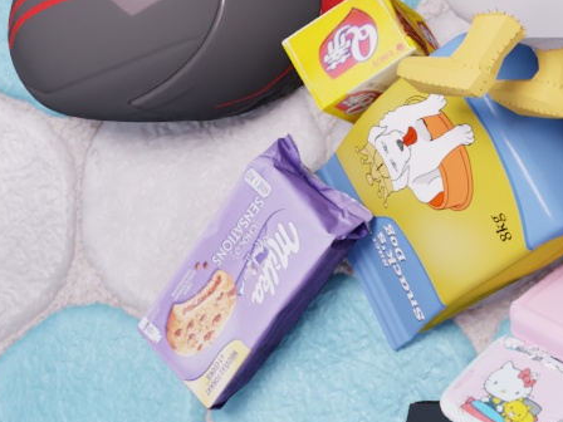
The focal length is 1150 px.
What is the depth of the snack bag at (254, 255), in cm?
87.0
